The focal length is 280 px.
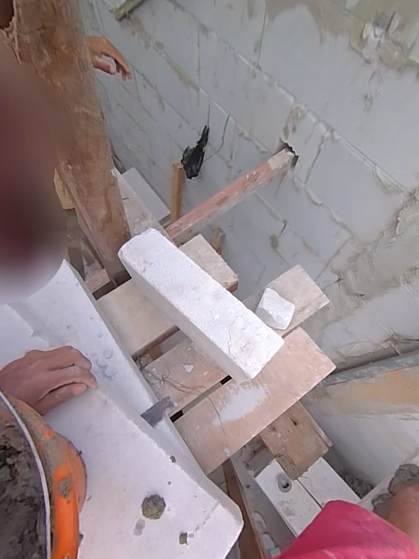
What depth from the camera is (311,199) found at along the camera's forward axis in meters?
0.974

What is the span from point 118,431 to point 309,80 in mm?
918

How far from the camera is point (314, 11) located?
2.306ft

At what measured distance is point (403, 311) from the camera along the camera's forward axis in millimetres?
897

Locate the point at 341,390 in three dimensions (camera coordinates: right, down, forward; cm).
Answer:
(66.4, 57.6, 139.2)

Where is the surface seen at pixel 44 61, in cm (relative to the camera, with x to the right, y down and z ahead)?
(-15.0, -19.1, 27.2)

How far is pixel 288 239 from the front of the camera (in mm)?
1238

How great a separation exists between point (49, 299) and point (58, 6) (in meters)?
0.441

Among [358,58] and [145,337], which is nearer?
[145,337]

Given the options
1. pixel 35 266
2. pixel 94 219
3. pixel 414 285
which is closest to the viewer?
pixel 94 219

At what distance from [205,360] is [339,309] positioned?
2.559ft

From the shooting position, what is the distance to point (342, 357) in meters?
1.327

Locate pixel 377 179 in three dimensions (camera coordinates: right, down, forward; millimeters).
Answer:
(417, -238, 753)

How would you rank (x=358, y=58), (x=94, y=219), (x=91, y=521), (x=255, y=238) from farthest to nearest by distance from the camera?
(x=255, y=238) → (x=358, y=58) → (x=94, y=219) → (x=91, y=521)

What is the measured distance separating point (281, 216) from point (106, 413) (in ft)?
3.229

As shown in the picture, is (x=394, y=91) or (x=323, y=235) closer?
(x=394, y=91)

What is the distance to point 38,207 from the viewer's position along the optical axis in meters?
1.978

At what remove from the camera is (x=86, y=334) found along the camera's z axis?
1.718 ft

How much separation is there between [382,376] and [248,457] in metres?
1.484

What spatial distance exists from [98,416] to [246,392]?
0.296m

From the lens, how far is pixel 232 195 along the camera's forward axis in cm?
89.9

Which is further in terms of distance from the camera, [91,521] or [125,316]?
[125,316]

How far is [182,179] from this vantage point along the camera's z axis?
1746mm
